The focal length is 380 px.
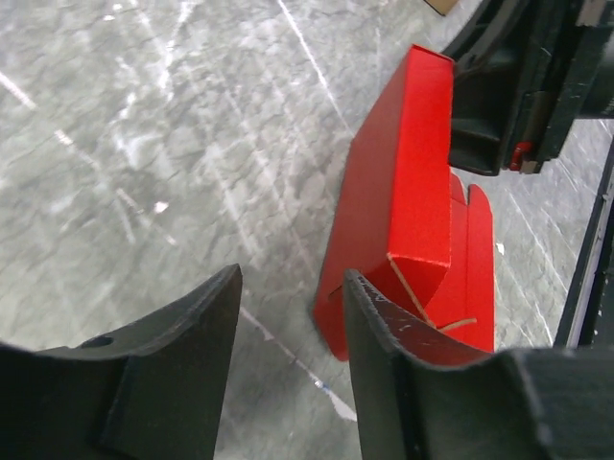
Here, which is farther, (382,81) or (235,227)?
(382,81)

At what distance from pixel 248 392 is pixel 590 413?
16.7cm

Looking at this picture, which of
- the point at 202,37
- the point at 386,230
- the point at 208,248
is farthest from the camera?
the point at 202,37

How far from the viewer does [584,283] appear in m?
0.32

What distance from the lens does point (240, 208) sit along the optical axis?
208 millimetres

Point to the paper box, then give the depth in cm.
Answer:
(408, 192), 14.5 cm

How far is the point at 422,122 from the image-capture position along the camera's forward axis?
167 mm

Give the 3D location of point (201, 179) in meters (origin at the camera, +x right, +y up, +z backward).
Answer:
(-0.057, 0.029, -0.205)

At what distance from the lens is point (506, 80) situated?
18.0cm

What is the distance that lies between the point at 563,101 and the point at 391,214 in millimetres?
102

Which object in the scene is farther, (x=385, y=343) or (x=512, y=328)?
(x=512, y=328)

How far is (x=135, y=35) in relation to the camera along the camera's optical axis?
219 millimetres

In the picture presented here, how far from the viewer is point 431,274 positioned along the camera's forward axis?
133 millimetres

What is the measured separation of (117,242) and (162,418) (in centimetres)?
12.5

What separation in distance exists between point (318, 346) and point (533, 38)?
17.2 cm

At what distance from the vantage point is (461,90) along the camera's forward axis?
0.627 feet

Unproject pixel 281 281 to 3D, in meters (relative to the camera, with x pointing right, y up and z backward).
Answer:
(-0.013, -0.026, -0.204)

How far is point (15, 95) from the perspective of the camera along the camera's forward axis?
18.0 centimetres
